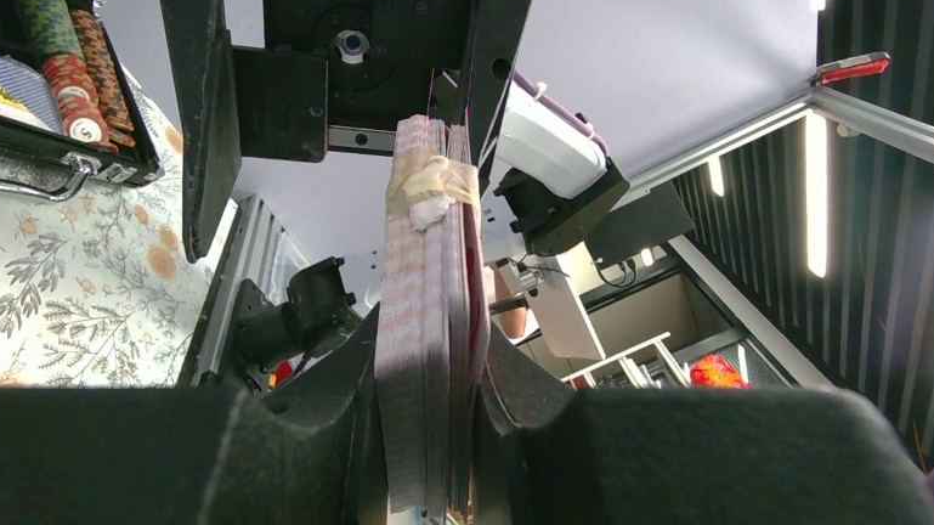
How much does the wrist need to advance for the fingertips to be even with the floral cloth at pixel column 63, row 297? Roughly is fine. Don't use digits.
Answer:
six inches
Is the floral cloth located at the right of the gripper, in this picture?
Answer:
no
